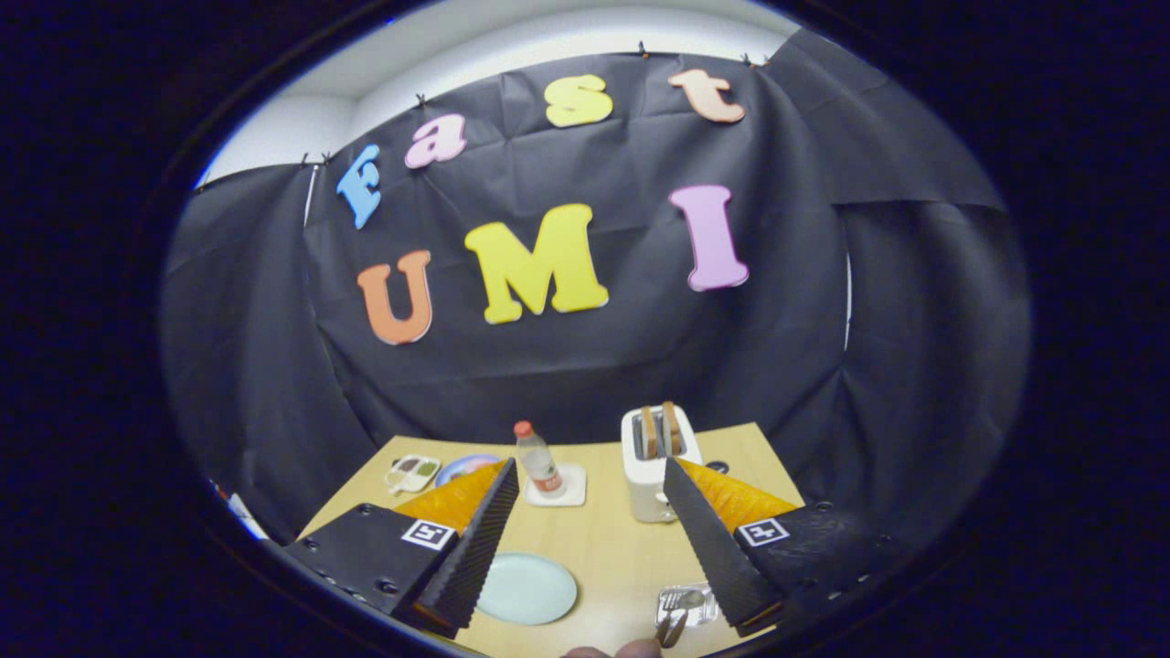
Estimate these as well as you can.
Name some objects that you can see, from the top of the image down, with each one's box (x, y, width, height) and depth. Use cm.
pink letter: [669, 186, 80, 106], 62.6 cm
yellow letter: [465, 204, 143, 120], 70.9 cm
orange letter: [357, 250, 74, 95], 80.6 cm
white toaster: [621, 402, 82, 121], 43.5 cm
plastic bottle: [514, 420, 52, 78], 48.1 cm
white paint palette: [385, 454, 56, 40], 58.8 cm
white square coaster: [523, 463, 64, 43], 58.5 cm

